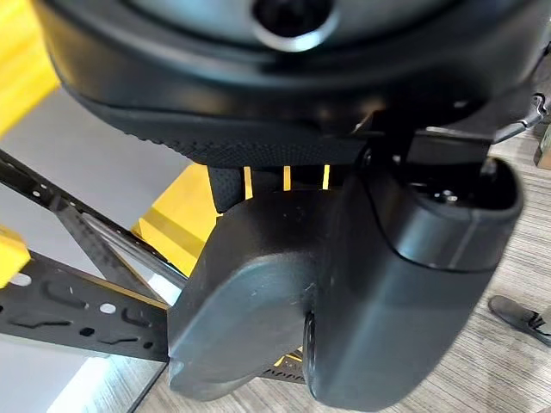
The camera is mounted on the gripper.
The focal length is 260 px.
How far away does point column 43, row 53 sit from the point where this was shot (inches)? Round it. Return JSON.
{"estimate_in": 5}

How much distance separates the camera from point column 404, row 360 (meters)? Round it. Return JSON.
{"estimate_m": 0.07}

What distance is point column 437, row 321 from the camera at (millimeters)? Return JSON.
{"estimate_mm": 62}

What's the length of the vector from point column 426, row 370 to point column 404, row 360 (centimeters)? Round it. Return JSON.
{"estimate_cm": 1}

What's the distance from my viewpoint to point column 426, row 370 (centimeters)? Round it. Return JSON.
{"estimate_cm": 7}

